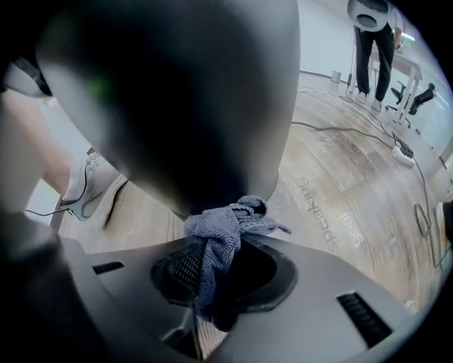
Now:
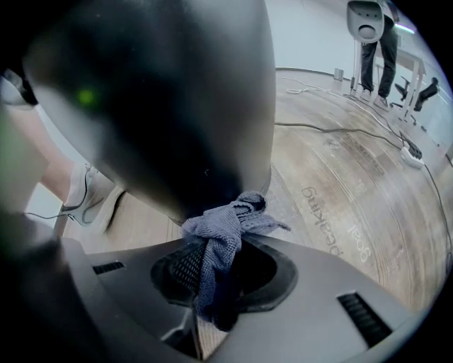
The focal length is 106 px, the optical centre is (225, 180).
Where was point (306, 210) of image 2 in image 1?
[299, 198]
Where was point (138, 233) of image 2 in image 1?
[139, 224]
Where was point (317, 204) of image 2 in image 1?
[310, 193]
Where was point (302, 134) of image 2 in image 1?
[296, 131]
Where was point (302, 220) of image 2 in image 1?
[296, 207]
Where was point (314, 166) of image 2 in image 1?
[307, 160]
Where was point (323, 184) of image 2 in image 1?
[315, 176]
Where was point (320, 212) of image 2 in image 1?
[312, 200]
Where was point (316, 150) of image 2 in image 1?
[309, 146]
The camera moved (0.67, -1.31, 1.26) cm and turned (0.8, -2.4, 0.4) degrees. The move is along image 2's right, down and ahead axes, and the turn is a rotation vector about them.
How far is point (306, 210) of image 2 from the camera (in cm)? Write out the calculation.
Match in image 1: (299, 198)
Lens distortion: too large to triangulate
Estimated depth ≈ 12.4 cm
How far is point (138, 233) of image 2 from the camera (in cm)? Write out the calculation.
Match in image 1: (139, 224)
Lens distortion: too large to triangulate
Estimated depth ≈ 15.8 cm
